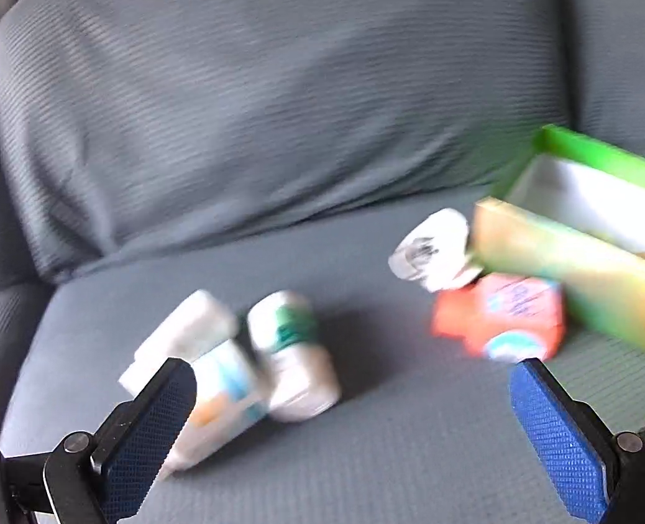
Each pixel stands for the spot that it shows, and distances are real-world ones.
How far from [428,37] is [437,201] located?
16.2 centimetres

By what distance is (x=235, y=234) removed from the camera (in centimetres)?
35.5

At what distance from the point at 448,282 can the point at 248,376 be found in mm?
145

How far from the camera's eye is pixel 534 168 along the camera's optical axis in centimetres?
32.4

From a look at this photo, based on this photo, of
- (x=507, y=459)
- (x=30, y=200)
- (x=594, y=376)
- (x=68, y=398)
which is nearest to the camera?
(x=507, y=459)

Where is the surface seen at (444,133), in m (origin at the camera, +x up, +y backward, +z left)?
(0.116, -0.320, -0.109)

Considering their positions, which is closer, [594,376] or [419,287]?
[594,376]

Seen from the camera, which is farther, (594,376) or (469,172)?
(469,172)

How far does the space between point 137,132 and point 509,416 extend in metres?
0.358

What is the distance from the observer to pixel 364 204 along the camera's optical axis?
14.18 inches

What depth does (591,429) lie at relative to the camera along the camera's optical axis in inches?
2.51

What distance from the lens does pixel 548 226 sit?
0.213 meters

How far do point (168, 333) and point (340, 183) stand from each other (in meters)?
0.193

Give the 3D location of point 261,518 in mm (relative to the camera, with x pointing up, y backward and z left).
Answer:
(-143, -179, 37)

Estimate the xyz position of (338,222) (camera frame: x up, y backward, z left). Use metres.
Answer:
(0.037, -0.365, -0.016)

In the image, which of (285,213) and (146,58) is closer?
(146,58)

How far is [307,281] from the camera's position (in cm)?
31.7

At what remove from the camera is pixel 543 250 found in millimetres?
222

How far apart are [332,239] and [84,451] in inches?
11.85

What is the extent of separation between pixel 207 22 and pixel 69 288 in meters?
0.323

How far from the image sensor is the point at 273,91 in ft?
0.931

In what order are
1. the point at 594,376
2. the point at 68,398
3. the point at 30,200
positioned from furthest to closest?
the point at 30,200 > the point at 68,398 > the point at 594,376

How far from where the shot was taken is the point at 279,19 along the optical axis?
264 mm
